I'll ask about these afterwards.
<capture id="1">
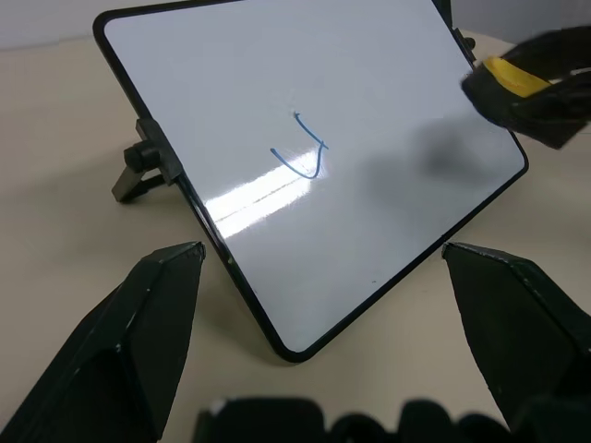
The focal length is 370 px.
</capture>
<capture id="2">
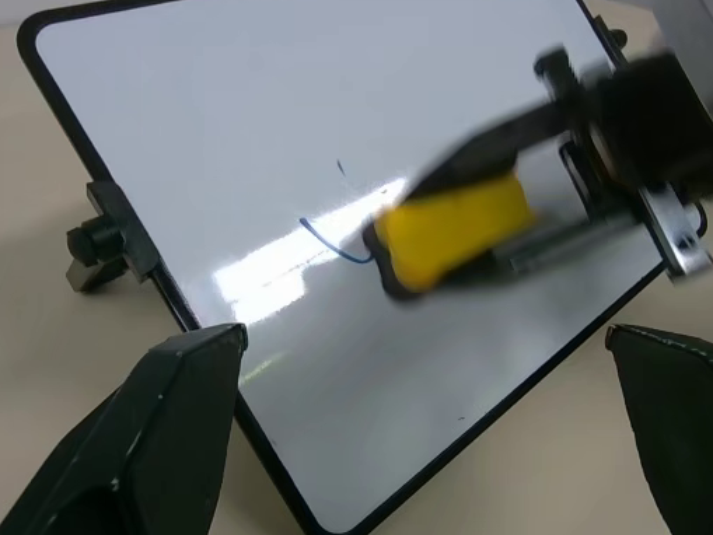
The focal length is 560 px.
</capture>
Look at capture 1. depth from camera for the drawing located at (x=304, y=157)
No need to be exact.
Looks like 21cm.

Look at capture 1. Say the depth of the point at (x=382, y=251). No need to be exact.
The depth is 22cm.

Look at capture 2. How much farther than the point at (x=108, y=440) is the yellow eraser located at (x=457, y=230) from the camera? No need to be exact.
I'd say 13cm.

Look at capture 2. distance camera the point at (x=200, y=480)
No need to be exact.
The point at (x=200, y=480) sits about 8cm away.

